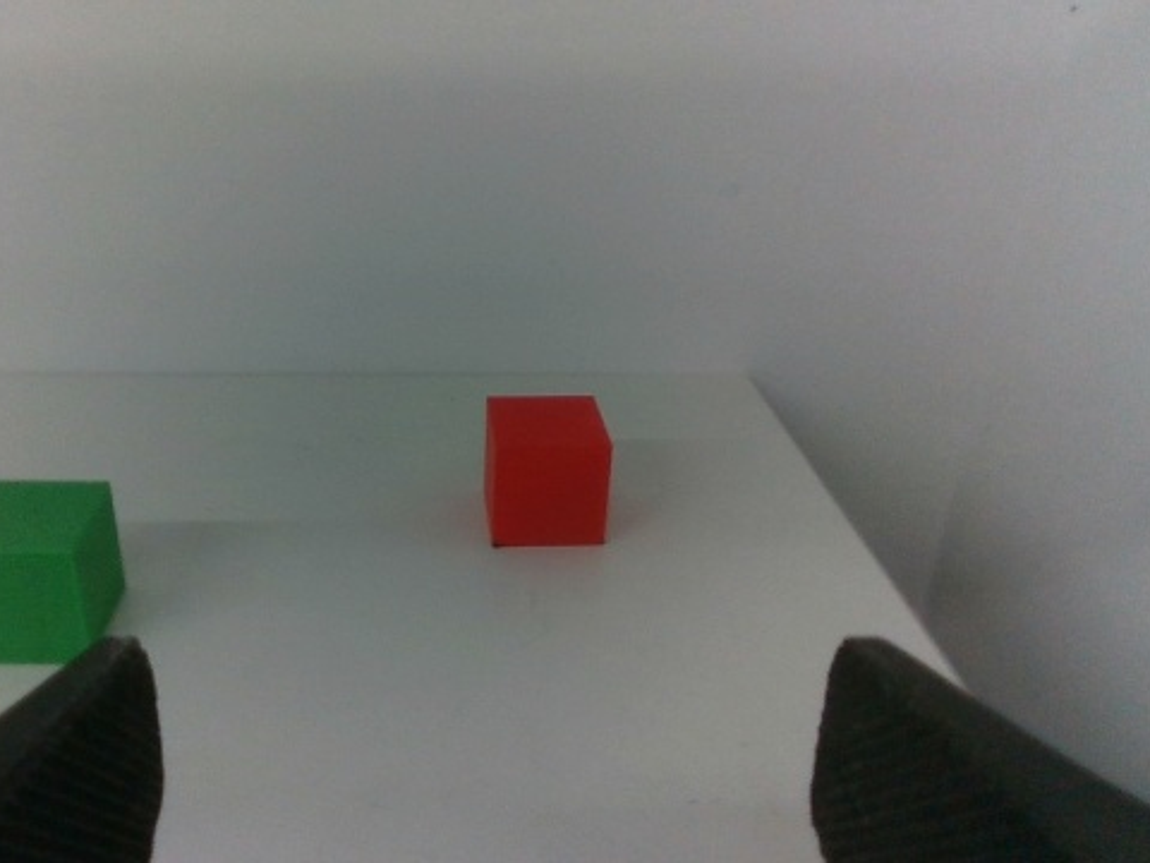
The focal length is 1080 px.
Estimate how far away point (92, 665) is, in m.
0.10
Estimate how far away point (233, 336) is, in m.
0.64
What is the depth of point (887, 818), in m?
0.10
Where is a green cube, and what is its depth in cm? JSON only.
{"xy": [25, 552], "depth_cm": 38.9}
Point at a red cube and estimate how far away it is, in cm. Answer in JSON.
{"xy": [545, 430], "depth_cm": 47.4}
